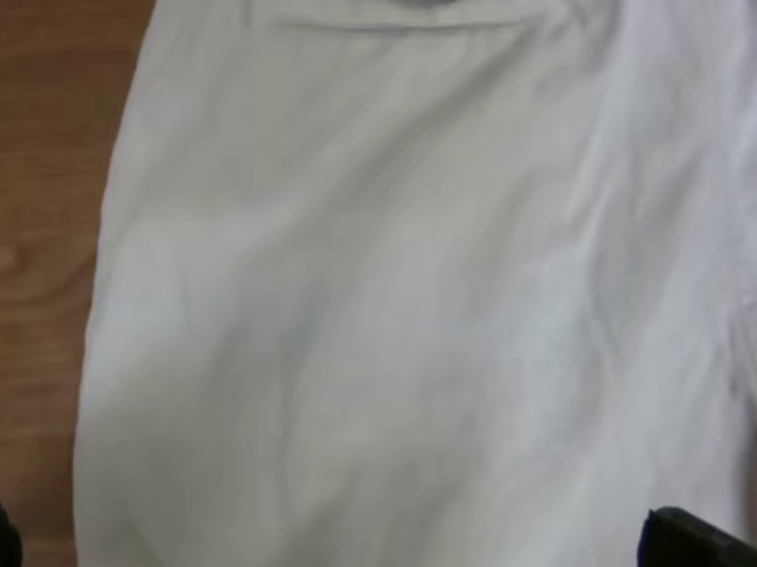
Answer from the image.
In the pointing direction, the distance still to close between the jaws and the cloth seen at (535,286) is 19.1cm.
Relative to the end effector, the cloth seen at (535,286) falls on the right.
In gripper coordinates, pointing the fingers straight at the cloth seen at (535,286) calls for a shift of 9.1cm right and 5.0cm down.
